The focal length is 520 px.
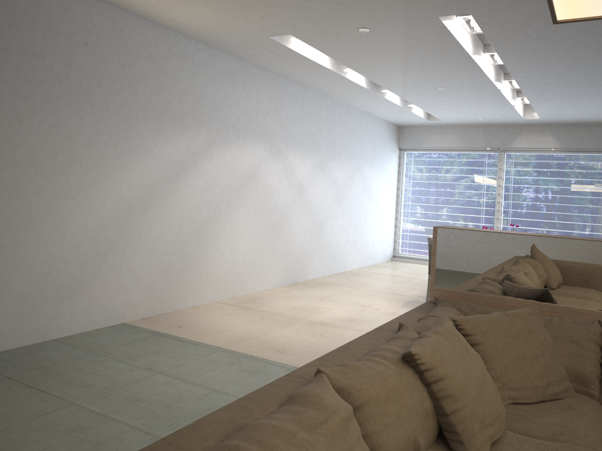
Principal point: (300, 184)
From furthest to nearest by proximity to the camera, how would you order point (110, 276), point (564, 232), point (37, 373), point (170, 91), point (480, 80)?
1. point (564, 232)
2. point (480, 80)
3. point (170, 91)
4. point (110, 276)
5. point (37, 373)

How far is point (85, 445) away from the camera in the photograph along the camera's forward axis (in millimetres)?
2241

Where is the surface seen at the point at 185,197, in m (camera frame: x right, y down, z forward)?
(-1.07, 0.11, 4.80)

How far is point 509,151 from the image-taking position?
8.75m

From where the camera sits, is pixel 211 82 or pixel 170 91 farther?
pixel 211 82

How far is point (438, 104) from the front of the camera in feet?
23.8

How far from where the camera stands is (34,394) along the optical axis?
2730mm

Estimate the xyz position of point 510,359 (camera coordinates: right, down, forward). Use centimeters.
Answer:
(81, 67, 200)

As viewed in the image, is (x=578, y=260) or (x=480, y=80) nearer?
(x=578, y=260)

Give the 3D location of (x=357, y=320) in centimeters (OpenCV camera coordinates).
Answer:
(52, 126, 481)

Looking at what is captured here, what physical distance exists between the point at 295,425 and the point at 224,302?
426cm

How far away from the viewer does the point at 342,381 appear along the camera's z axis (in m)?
1.40

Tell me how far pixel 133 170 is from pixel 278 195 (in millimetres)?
2230

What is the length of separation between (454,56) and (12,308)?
414 cm

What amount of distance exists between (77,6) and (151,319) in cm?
254

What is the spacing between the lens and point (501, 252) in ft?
8.57

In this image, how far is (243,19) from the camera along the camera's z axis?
4.15 m

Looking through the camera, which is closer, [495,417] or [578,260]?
[495,417]

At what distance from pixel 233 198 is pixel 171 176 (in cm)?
93

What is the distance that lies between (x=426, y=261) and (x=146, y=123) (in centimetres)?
644

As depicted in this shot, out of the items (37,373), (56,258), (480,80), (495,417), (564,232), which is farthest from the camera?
(564,232)

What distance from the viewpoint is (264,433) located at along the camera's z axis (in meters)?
1.04

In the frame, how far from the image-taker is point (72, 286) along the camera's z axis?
3.81 metres
